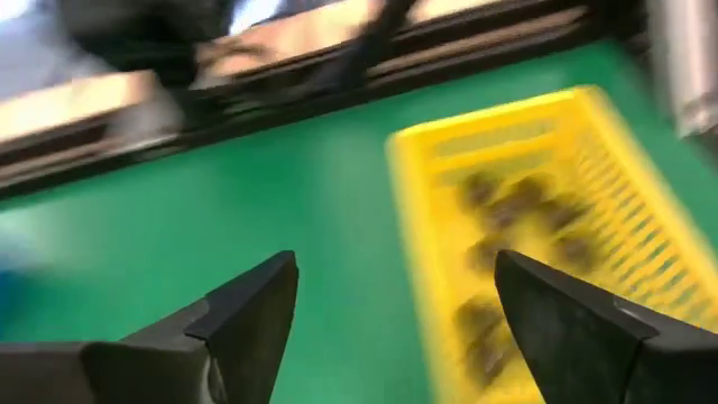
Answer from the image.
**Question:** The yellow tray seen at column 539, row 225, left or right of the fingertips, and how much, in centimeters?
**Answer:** Roughly 9.6 centimeters right for the yellow tray seen at column 539, row 225.

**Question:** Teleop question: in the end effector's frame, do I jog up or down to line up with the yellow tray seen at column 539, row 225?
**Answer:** In the gripper frame, pointing straight at the yellow tray seen at column 539, row 225 requires the gripper to move down.

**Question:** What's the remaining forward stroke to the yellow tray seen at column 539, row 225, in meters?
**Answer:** 0.105 meters forward.

